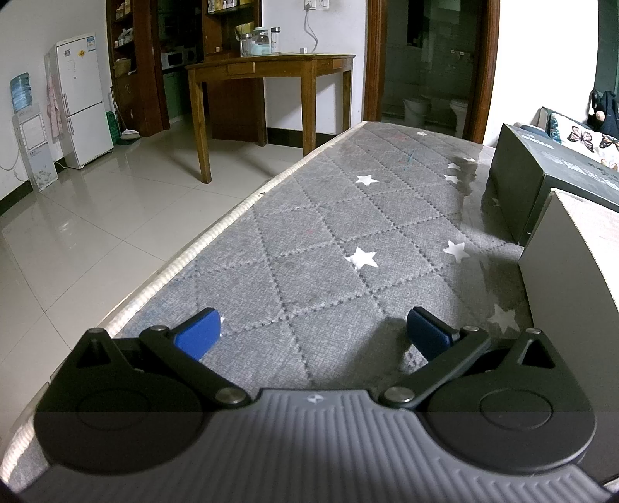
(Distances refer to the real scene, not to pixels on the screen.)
how far between the point at [159, 85] and the point at [409, 43]
3.16 m.

how far between the point at [220, 356] and the point at [141, 93]
3.41 m.

how far between the point at [228, 115] and the point at [323, 296]
2.50 m.

What's the distance to the point at [220, 356] from the camera position?
0.13 m.

Give me the depth of the point at [141, 93].
2.43 m.

